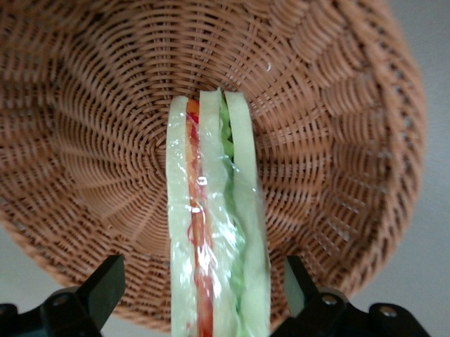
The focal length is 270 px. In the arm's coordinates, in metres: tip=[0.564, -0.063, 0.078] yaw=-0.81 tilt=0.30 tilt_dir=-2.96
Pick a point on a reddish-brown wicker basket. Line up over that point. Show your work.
Reddish-brown wicker basket: pixel (106, 106)
Going straight down, the gripper lands at: (206, 259)
Offset right in the picture ~ -0.085 m
Offset up in the picture ~ 0.079 m
Picture right, in the arm's axes = (cos(yaw), sin(yaw)) = (cos(-0.81), sin(-0.81)) = (0.689, -0.724)
Picture up, in the arm's axes = (-sin(yaw), cos(yaw)) = (0.724, 0.689)
Move = offset right * picture right + offset up * picture up = -0.085 * (0.689, -0.724) + 0.079 * (0.724, 0.689) = (-0.001, 0.116) m
Goal = tip + move = (0.564, -0.063) + (-0.001, 0.116) = (0.563, 0.053) m
Distance to move = sqrt((-0.001)**2 + 0.116**2) = 0.116 m
Lined up to begin with (within 0.02 m)? 0.116 >= 0.02, so no
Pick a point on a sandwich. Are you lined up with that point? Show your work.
Sandwich: pixel (211, 210)
Going straight down, the gripper lands at: (206, 259)
Offset right in the picture ~ 0.007 m
Offset up in the picture ~ 0.040 m
Picture right, in the arm's axes = (cos(yaw), sin(yaw)) = (cos(-0.81), sin(-0.81)) = (0.689, -0.724)
Picture up, in the arm's axes = (-sin(yaw), cos(yaw)) = (0.724, 0.689)
Move = offset right * picture right + offset up * picture up = 0.007 * (0.689, -0.724) + 0.040 * (0.724, 0.689) = (0.034, 0.022) m
Goal = tip + move = (0.564, -0.063) + (0.034, 0.022) = (0.598, -0.041) m
Distance to move = sqrt(0.034**2 + 0.022**2) = 0.040 m
Lined up (within 0.02 m)? 0.040 >= 0.02, so no
